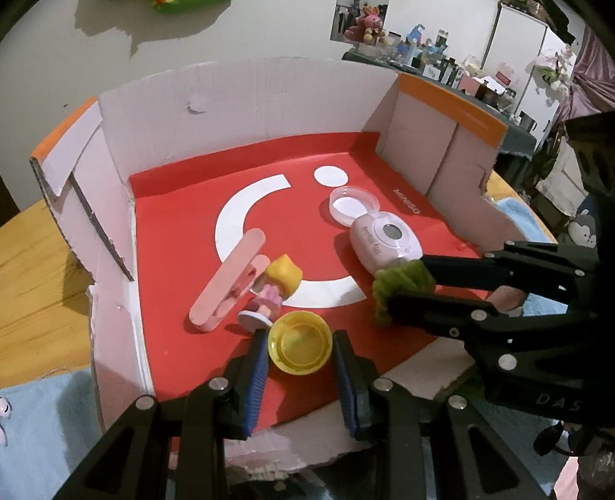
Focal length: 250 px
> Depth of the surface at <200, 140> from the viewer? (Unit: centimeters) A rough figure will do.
18
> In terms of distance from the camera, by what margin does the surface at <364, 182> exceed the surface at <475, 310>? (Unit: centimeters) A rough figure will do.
15
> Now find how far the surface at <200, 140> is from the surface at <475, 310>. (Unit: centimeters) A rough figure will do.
22
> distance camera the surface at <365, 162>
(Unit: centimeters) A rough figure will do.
26
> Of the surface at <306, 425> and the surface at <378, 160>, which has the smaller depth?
surface at <306, 425>
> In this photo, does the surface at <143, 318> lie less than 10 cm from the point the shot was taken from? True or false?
False.
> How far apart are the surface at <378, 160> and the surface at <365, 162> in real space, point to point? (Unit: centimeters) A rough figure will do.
2
